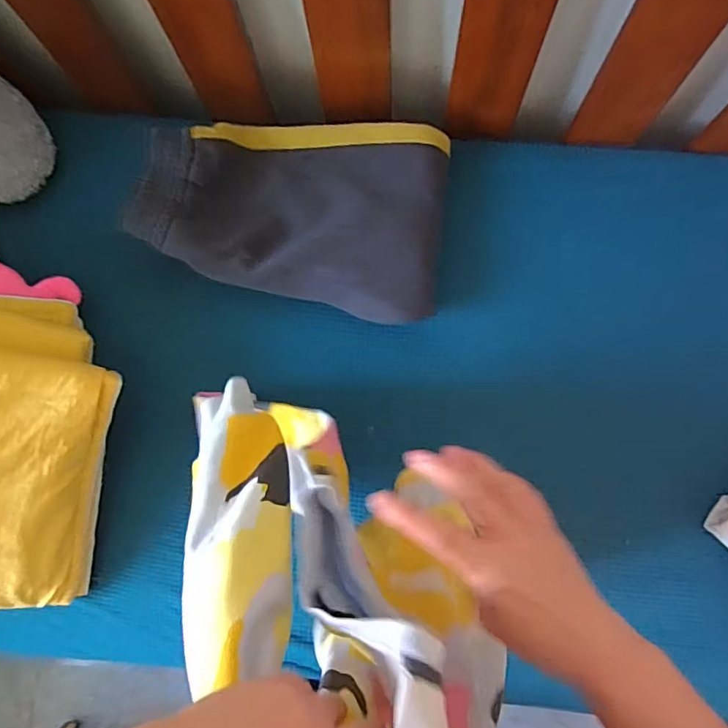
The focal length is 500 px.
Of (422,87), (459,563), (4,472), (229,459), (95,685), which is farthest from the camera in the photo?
(95,685)

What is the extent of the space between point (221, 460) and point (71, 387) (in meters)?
0.285

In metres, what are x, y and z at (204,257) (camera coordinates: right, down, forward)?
(-0.188, -0.124, 0.613)

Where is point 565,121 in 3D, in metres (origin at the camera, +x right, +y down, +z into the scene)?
(0.269, -0.319, 0.688)

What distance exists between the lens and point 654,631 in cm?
65.1

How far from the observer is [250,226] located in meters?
0.635

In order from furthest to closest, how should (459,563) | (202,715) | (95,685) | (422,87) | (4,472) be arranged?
(95,685) → (422,87) → (4,472) → (459,563) → (202,715)

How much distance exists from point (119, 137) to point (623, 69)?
0.646 metres

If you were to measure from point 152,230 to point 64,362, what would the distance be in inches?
6.98

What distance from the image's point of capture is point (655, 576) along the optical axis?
0.662 m

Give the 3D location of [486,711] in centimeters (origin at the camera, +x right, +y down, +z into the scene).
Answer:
(8.6, 24.5, 33.3)

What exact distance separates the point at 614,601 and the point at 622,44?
69.8cm

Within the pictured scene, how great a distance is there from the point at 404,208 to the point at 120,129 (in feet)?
1.376

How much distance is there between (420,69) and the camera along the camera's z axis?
2.278ft

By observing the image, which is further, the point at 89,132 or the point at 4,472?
the point at 89,132

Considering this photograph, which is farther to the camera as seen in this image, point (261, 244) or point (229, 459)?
point (261, 244)

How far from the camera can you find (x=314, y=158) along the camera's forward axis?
64.9 centimetres

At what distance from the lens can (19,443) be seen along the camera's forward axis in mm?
545

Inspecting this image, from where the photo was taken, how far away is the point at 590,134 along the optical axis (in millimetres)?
673

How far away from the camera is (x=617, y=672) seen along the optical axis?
257 mm

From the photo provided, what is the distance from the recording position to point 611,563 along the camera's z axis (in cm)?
70.0

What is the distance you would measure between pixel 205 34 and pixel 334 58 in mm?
143

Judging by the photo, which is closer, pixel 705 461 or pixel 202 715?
pixel 202 715
